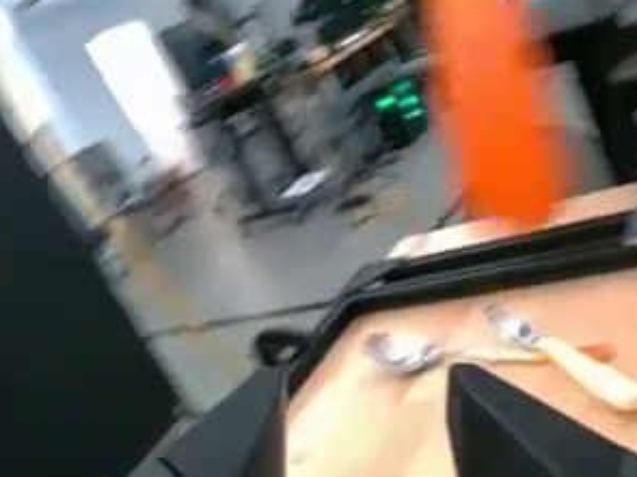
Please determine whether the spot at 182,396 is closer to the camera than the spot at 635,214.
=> nope
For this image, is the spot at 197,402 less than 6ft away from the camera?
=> nope
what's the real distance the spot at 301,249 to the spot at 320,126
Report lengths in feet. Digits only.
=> 4.4
